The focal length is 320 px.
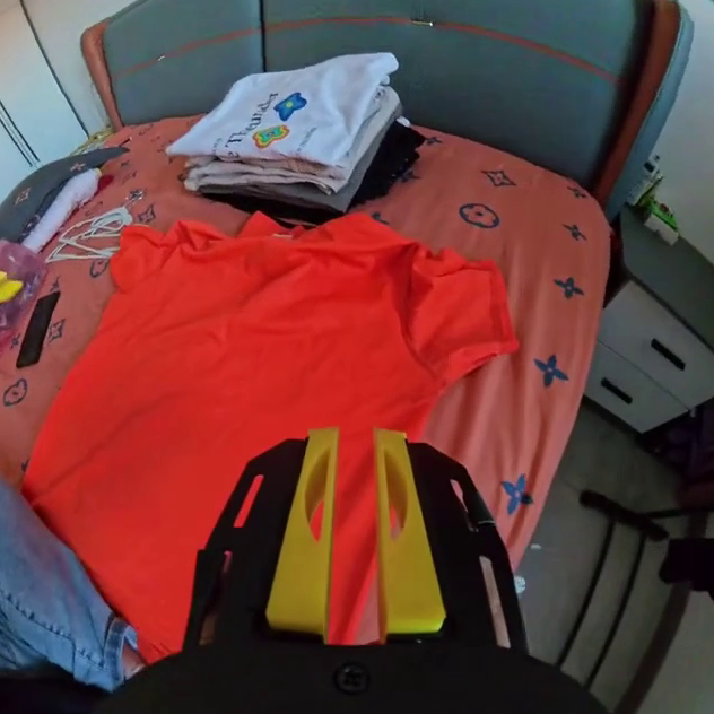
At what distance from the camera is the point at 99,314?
442mm

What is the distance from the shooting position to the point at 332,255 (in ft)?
1.406

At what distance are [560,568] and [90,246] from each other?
1455 millimetres

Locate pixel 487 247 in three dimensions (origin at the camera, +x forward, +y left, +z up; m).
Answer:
(0.459, -0.196, 0.172)

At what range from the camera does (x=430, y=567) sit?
6.0 cm

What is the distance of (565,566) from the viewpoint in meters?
0.664

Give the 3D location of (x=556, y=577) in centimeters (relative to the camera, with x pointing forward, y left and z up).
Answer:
(65.1, -59.0, -58.9)

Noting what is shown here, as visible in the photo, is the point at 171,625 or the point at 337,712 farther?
the point at 171,625

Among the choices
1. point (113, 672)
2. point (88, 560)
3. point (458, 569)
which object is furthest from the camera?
point (88, 560)

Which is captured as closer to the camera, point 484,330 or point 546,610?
point 484,330

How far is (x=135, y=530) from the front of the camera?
0.267 metres

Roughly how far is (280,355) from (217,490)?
0.567 ft

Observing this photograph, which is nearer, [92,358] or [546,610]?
[92,358]

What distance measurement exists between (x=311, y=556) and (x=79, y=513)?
1.357 feet

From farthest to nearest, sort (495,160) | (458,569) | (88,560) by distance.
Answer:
(495,160) > (88,560) > (458,569)

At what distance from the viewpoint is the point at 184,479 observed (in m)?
0.303

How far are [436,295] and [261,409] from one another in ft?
0.827

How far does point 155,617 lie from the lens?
217mm

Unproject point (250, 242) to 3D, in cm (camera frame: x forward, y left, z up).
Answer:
(45.0, 15.4, 17.5)

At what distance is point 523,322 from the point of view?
1.268 feet

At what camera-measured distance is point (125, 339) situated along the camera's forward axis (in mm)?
403

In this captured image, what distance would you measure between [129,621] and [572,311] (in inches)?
27.17

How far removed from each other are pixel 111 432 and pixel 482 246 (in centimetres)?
58.4
